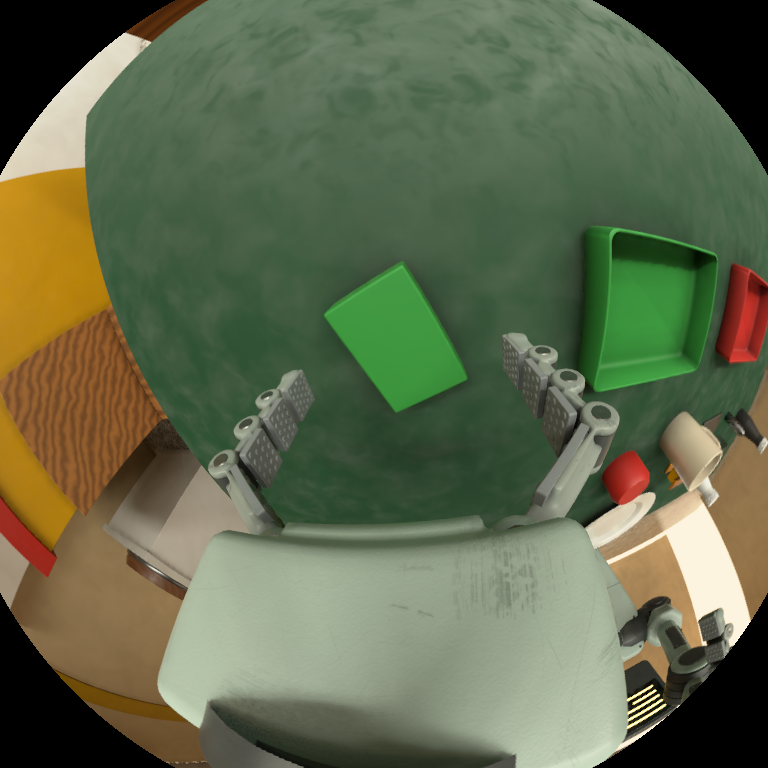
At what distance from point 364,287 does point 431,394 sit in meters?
0.087

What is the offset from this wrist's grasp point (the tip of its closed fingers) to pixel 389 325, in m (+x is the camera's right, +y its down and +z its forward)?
(-0.007, -0.027, 0.012)

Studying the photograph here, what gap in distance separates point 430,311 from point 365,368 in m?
0.058

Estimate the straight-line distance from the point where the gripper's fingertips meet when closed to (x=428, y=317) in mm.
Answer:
37

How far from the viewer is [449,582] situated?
0.031m

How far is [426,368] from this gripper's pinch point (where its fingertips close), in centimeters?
3.2

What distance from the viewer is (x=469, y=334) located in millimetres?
191

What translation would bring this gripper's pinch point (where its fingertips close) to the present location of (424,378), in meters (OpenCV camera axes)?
(0.018, 0.005, 0.030)

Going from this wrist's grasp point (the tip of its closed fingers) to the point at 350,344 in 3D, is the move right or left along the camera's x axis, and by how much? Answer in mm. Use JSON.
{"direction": "left", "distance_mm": 32}

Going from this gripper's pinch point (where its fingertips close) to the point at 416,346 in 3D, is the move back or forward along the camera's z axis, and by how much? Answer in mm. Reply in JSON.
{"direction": "forward", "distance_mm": 18}

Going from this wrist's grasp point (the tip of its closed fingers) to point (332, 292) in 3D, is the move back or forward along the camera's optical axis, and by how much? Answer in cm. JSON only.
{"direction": "forward", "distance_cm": 3.3}

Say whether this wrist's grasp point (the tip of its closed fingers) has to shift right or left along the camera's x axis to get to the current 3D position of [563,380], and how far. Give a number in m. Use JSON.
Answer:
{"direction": "right", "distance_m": 0.059}

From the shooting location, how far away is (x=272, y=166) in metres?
0.131

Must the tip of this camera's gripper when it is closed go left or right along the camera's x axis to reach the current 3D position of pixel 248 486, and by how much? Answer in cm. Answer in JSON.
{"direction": "left", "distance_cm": 5.7}

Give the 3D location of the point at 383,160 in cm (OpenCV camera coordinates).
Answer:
(0.0, -14.6, 12.9)

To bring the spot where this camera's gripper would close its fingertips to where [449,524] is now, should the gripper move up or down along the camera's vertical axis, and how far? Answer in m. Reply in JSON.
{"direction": "down", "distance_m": 0.036}

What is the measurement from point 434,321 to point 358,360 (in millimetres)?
57

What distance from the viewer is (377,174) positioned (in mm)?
135

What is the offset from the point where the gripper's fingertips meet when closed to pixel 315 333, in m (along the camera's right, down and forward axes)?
(-0.064, -0.031, 0.051)

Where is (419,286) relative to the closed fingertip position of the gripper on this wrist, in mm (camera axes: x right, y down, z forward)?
(14, -58, 23)
